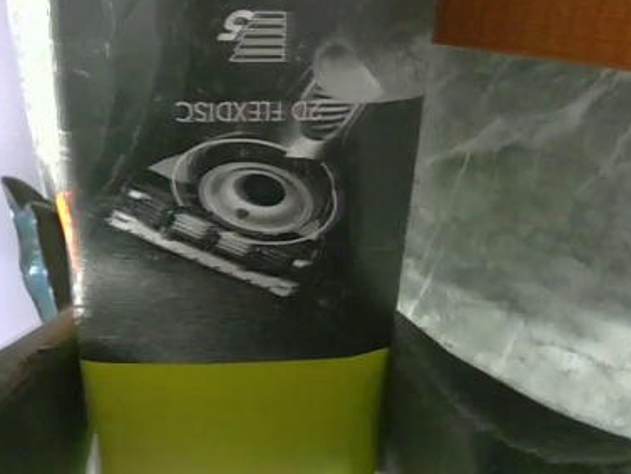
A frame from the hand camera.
At which pixel can you see the box, and how far away, in millimetres? It may not be in the frame, in which case answer 'absent'. (230, 166), 100 millimeters
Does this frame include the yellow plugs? no
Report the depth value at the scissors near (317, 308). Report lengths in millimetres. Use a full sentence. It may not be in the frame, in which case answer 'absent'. absent
